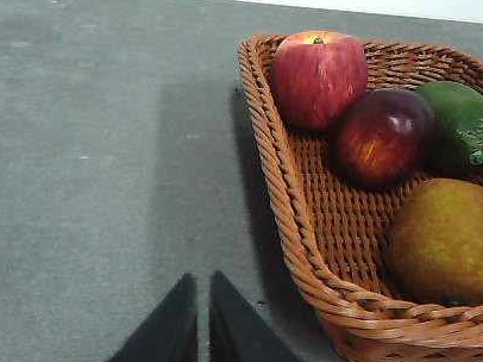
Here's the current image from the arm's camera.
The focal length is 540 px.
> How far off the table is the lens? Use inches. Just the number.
8.1
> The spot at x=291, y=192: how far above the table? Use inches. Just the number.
2.4
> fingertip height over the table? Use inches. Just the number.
4.6
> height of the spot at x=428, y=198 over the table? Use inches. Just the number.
2.1
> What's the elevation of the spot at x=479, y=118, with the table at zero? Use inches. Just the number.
2.3
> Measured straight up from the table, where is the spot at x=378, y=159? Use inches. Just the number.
1.6
